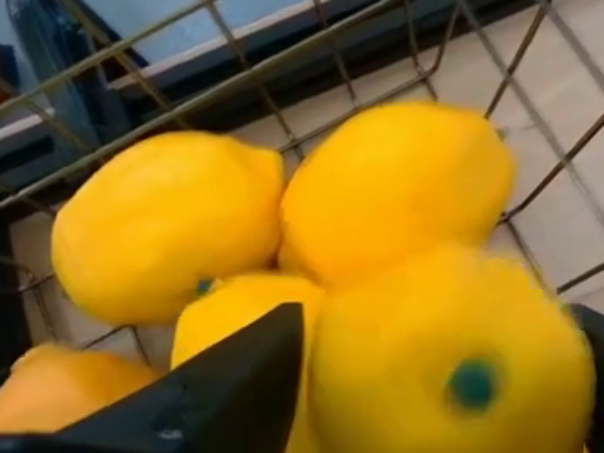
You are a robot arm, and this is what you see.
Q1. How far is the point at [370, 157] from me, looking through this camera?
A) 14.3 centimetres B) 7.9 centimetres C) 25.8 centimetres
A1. A

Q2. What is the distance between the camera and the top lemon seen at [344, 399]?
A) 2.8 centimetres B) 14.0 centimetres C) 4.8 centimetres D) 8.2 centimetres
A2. D

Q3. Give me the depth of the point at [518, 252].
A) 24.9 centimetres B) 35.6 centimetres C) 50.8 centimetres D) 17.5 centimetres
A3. D

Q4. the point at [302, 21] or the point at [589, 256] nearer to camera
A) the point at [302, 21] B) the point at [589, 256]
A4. B

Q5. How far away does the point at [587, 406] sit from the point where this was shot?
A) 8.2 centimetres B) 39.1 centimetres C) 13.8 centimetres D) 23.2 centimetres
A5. A

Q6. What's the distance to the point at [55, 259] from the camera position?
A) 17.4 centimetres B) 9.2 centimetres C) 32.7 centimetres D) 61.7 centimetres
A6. A

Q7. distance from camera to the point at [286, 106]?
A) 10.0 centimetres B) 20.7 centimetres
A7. B

